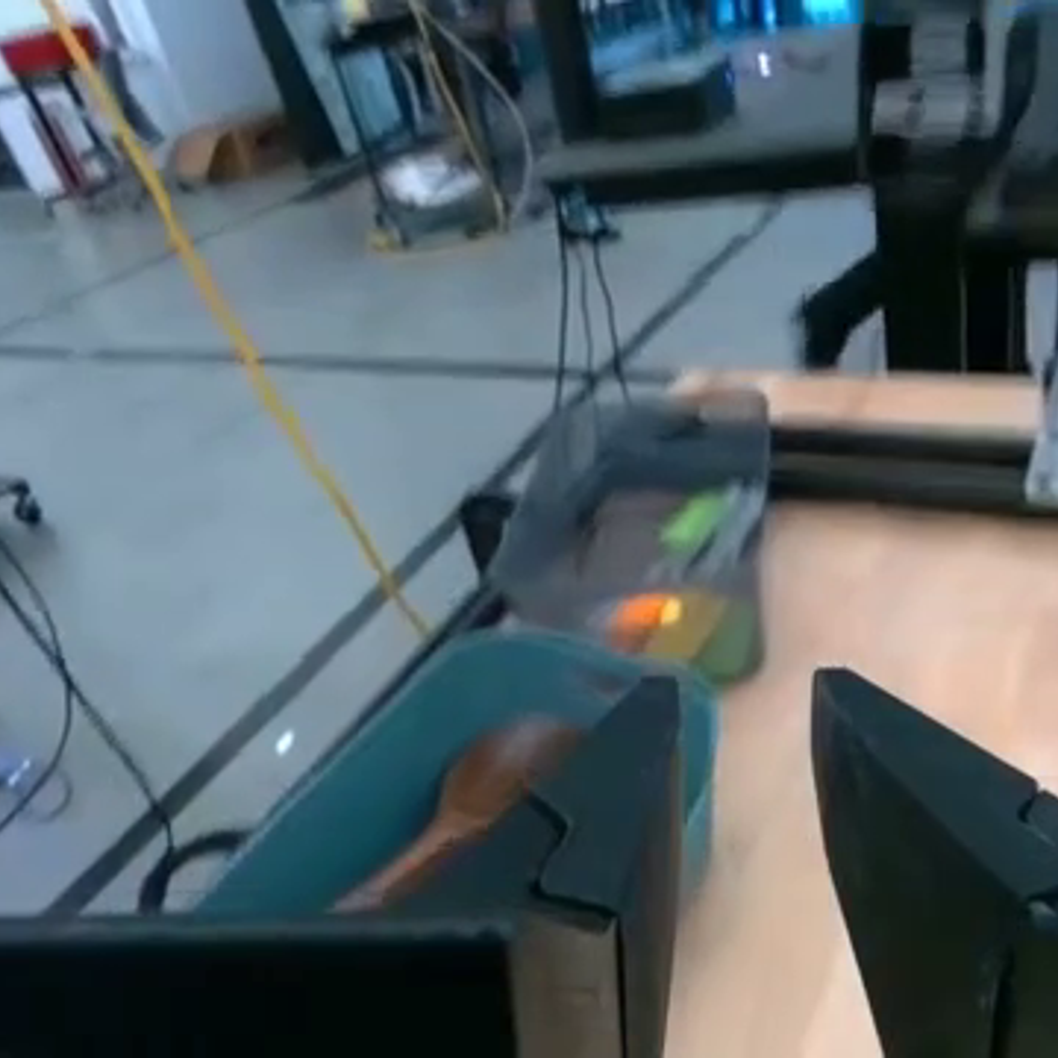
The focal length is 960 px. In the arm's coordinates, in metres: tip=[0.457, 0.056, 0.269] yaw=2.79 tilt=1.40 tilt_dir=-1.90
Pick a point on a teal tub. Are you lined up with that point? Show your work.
Teal tub: pixel (351, 818)
Spot straight below the gripper: below the image
Offset right in the image ~ -0.170 m
Offset up in the image ~ 0.201 m
Image right, in the arm's axes = (cos(yaw), sin(yaw)) = (cos(2.79), sin(2.79)) = (-0.939, 0.344)
Image up, in the arm's axes = (-sin(yaw), cos(yaw)) = (-0.344, -0.939)
Move = offset right * image right + offset up * image up = -0.170 * (-0.939, 0.344) + 0.201 * (-0.344, -0.939) = (0.090, -0.247) m
Goal = tip + move = (0.457, 0.056) + (0.090, -0.247) = (0.547, -0.191) m
Length of the move = sqrt(0.090**2 + (-0.247)**2) = 0.263 m
Lined up (within 0.02 m)? 0.263 >= 0.02, so no
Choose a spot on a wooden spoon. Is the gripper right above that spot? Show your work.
Wooden spoon: pixel (501, 765)
Spot straight below the gripper: below the image
Offset right in the image ~ -0.112 m
Offset up in the image ~ 0.237 m
Image right, in the arm's axes = (cos(yaw), sin(yaw)) = (cos(2.79), sin(2.79)) = (-0.939, 0.344)
Image up, in the arm's axes = (-sin(yaw), cos(yaw)) = (-0.344, -0.939)
Move = offset right * image right + offset up * image up = -0.112 * (-0.939, 0.344) + 0.237 * (-0.344, -0.939) = (0.024, -0.261) m
Goal = tip + move = (0.457, 0.056) + (0.024, -0.261) = (0.481, -0.205) m
Length of the move = sqrt(0.024**2 + (-0.261)**2) = 0.262 m
Lined up (within 0.02 m)? 0.262 >= 0.02, so no
